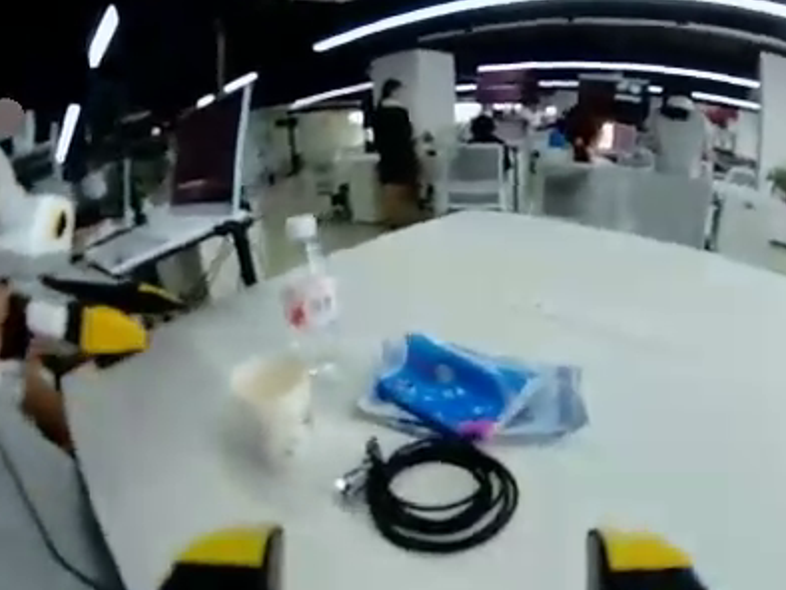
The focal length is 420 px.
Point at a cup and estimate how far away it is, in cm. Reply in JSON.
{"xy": [270, 385], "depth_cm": 35.2}
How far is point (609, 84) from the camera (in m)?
2.578
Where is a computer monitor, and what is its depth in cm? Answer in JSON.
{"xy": [206, 134], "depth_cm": 65.0}
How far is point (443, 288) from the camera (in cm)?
68.2
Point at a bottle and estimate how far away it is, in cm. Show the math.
Pixel: (310, 286)
Opposite edges: (284, 294), (336, 294)
Apparent size = 336 − 284 = 52 px
Real size ≈ 5.6 cm
Depth = focal length × real size ÷ apparent size = 420 × 5.6 ÷ 52 = 45.2 cm
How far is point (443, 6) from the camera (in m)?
3.326
